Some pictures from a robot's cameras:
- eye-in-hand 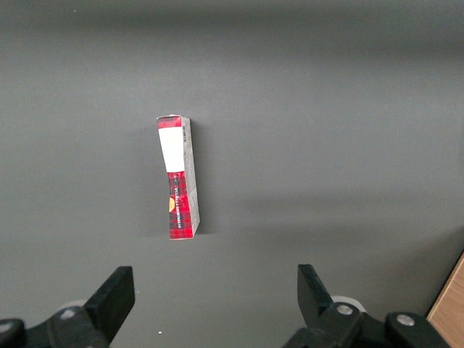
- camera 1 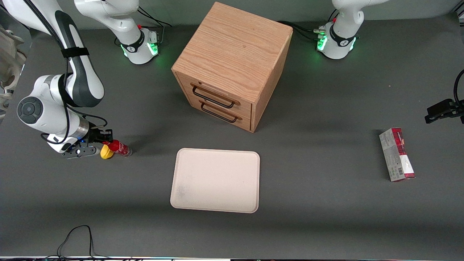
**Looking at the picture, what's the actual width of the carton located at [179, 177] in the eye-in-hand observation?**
4.9 cm

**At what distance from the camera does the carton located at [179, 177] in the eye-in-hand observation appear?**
47.9 cm

